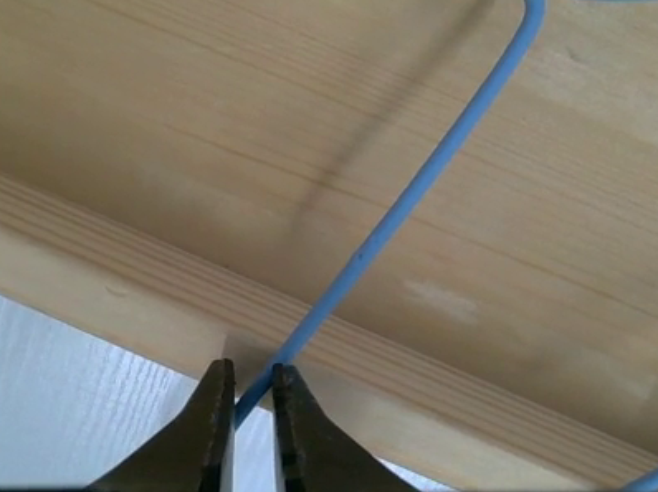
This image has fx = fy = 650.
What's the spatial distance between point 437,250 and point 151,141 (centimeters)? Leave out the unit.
9.0
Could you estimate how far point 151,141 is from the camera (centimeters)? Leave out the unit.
18.7
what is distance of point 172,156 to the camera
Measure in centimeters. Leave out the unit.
18.8
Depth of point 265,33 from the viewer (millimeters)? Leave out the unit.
182
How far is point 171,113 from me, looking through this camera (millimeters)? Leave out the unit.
186
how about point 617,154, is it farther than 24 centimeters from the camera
nope
